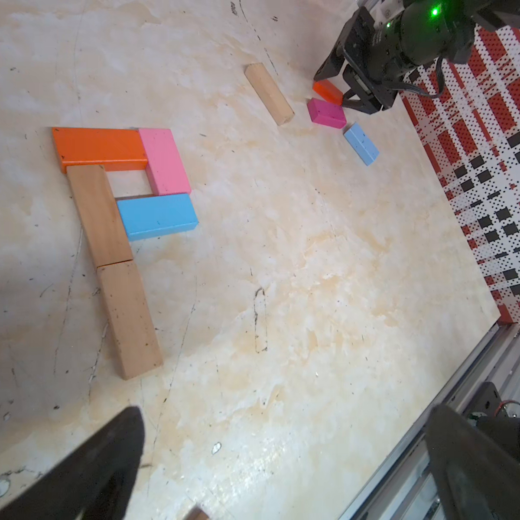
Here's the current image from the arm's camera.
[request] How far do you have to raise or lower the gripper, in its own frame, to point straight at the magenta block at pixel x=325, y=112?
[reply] Up by 7.2 cm
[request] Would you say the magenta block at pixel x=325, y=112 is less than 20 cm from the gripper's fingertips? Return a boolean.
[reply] False
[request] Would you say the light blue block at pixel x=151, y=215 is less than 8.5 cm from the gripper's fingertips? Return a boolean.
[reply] False
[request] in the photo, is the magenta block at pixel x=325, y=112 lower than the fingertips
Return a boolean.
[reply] False
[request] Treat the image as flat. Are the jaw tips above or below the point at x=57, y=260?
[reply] Below
